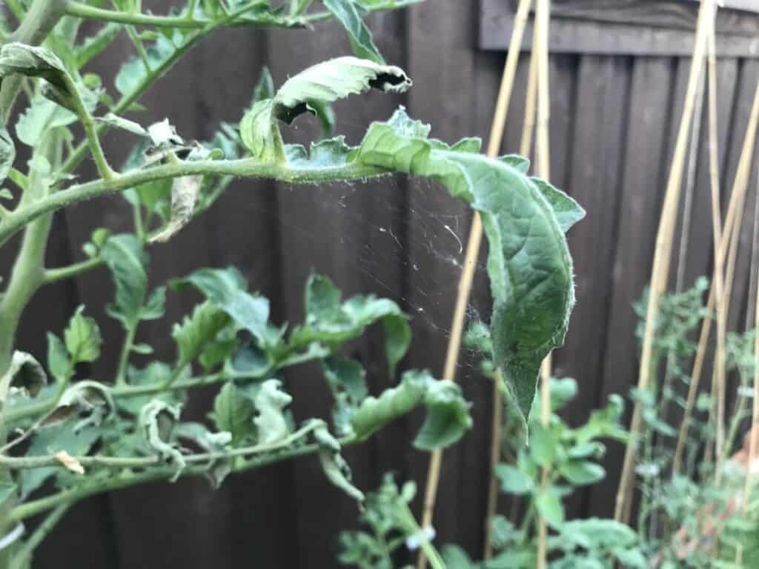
- How far from the camera would you say the curled leaf near [314, 98] is? Use cm. Leave out the unit.
= 32.0
- Not the length, the width: how wide is the green stem near [146, 478]? Use cm. Leave out the unit.
= 0.4
- Looking at this photo, is the green leaf near [508, 235] or the green stem near [146, 478] farther from where the picture was taken?
= green stem
- How far is it from the green stem near [146, 478] over to the curled leaf near [314, 98]? Use cm. Leave out the unit.
= 23.8
